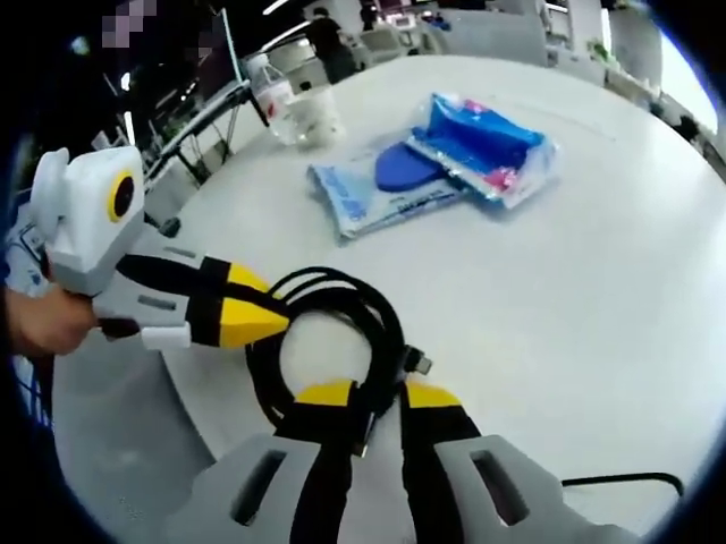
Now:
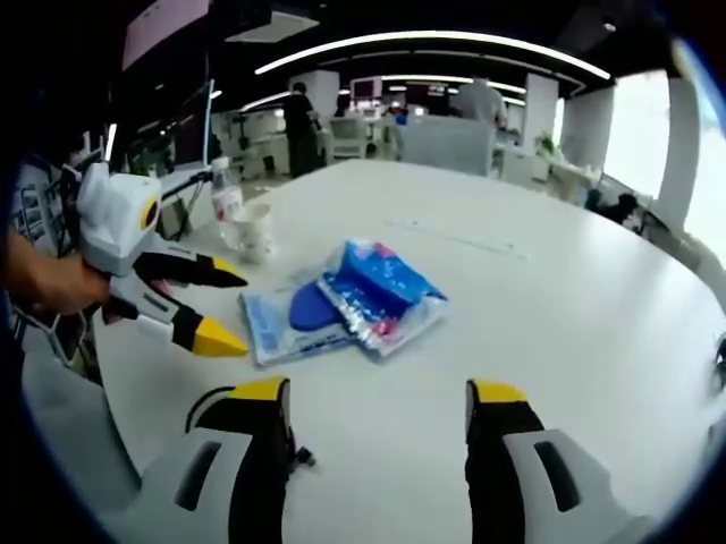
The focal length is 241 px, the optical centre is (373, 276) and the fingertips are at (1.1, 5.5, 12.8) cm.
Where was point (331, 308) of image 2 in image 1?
[430, 164]
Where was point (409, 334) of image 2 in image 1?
[532, 185]
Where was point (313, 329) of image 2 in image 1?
[410, 188]
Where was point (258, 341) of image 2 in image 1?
[339, 210]
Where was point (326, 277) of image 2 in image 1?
[415, 133]
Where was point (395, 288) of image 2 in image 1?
[507, 130]
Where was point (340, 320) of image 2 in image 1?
[444, 175]
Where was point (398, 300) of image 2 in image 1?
[514, 145]
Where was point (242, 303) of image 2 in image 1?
[313, 175]
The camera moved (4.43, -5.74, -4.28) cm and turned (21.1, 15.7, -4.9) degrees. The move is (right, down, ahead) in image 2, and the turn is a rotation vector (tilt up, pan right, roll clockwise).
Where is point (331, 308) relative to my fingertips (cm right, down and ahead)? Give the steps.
In image 1: (430, 164)
Lens distortion: too large to triangulate
Depth ≈ 27.3 cm
Right of the camera = (x - centre x) · depth / focal length = (331 - 373) · 27.3 / 241 = -4.8 cm
Down from the camera = (y - centre y) · depth / focal length = (308 - 276) · 27.3 / 241 = 3.6 cm
From the fingertips = (right, down, depth) - fingertips = (-4.8, 3.6, 27.3) - (1.1, 5.5, 12.8) = (-5.9, -1.9, 14.5) cm
Between the fingers? no
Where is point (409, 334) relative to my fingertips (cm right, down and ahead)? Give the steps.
In image 1: (532, 185)
Lens distortion: too large to triangulate
Depth ≈ 23.3 cm
Right of the camera ≈ 3.6 cm
Down from the camera ≈ 5.7 cm
From the fingertips = (right, down, depth) - fingertips = (3.6, 5.7, 23.3) - (1.1, 5.5, 12.8) = (2.5, 0.2, 10.5) cm
Between the fingers? no
